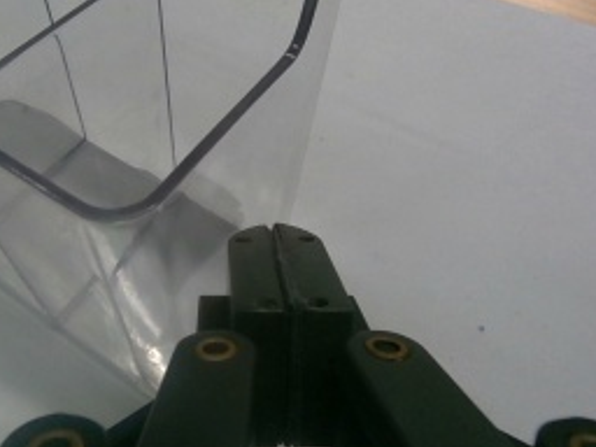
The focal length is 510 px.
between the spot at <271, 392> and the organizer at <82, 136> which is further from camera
The organizer at <82, 136> is the farther one.
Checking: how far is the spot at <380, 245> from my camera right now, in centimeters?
17.0 centimeters or so.
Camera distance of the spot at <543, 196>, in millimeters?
Depth: 191 millimeters.
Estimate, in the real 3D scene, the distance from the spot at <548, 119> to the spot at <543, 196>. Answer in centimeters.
Close to 4.0 centimeters.
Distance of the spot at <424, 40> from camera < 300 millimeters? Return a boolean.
true
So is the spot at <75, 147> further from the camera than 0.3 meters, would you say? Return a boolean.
false
